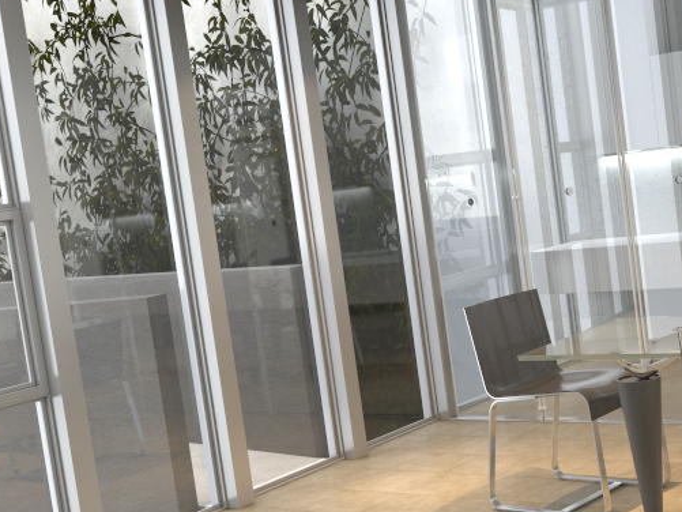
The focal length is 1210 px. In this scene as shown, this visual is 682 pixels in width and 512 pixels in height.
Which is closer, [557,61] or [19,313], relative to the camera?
[19,313]

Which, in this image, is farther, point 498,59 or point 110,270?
point 498,59

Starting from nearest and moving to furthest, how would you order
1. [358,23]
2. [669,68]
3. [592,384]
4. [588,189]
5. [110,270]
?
1. [592,384]
2. [110,270]
3. [669,68]
4. [588,189]
5. [358,23]

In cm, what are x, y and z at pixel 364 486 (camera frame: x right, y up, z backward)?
(12, -117, -610)

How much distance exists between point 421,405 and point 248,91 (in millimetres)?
2244

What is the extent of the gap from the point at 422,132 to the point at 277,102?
1.10 metres

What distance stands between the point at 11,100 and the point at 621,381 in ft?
9.15

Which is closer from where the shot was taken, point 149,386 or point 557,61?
point 149,386

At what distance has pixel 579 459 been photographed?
600 cm

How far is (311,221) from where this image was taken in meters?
6.68

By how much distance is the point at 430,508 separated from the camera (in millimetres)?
5528

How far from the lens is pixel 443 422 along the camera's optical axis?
7.36 metres

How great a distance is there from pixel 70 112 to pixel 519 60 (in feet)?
8.38

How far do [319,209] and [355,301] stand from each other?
25.8 inches

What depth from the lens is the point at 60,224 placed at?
5485mm

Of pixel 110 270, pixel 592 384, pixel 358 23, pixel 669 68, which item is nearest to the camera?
pixel 592 384

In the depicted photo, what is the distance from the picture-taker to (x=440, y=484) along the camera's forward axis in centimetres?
593

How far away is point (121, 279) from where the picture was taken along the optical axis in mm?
5719

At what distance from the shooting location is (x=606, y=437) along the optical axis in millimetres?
6368

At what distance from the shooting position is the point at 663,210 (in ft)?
20.8

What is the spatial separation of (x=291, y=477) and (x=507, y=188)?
80.1 inches

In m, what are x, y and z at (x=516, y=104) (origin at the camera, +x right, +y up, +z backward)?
(0.99, 0.86, -6.80)

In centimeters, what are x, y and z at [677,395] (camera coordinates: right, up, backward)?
(183, -76, -643)
